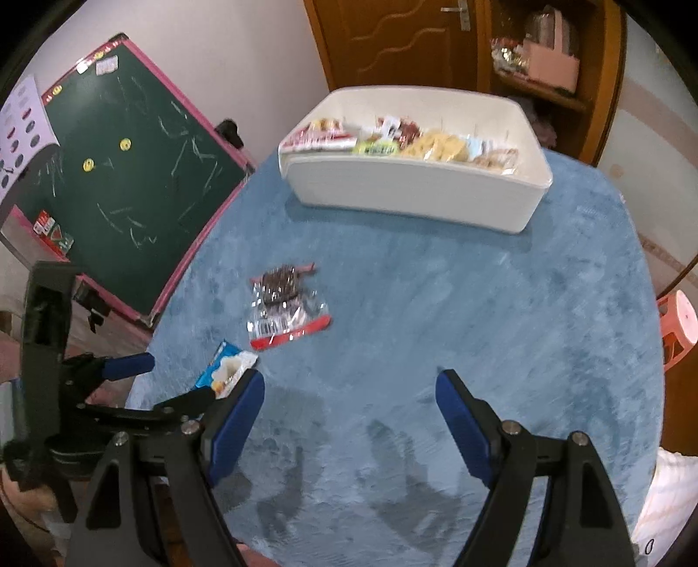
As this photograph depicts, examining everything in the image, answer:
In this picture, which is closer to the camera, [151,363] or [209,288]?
[151,363]

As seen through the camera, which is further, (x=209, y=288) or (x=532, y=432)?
(x=209, y=288)

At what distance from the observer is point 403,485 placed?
17.1cm

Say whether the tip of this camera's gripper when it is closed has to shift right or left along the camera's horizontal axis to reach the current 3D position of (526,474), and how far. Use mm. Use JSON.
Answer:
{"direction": "right", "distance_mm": 49}

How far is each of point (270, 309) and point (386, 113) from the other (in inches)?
15.07

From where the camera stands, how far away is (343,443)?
19.7 centimetres

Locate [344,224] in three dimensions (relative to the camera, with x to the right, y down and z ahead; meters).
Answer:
(-0.006, -0.090, 0.309)

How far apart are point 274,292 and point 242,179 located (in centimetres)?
54.2

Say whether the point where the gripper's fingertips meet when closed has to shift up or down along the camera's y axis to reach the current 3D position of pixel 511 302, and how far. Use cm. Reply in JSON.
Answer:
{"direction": "up", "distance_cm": 3.4}

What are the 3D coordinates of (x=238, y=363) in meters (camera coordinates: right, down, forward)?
(-0.108, 0.061, 0.239)

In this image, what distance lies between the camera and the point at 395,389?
211 mm

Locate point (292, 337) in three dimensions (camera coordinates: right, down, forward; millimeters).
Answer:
(-54, 36, 251)

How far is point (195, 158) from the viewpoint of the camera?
52.2 cm

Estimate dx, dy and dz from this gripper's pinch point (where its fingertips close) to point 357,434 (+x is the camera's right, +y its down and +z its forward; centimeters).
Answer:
(0.6, 7.3, 7.0)

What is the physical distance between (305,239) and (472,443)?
280mm

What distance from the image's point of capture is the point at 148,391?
0.824ft

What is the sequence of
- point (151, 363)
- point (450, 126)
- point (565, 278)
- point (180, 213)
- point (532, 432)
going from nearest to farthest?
point (532, 432)
point (151, 363)
point (565, 278)
point (450, 126)
point (180, 213)

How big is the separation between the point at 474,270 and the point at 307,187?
0.699ft

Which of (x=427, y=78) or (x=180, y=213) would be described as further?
(x=427, y=78)

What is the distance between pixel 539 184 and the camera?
0.185 meters

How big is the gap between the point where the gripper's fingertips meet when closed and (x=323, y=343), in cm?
11.7

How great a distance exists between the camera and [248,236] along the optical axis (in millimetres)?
334

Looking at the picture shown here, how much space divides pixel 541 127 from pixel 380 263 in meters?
1.054

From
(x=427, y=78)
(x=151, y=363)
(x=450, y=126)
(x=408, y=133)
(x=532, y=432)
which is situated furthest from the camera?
(x=427, y=78)

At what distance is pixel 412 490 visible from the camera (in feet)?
0.549

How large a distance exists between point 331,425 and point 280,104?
1317mm

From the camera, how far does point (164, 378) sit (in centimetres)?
25.6
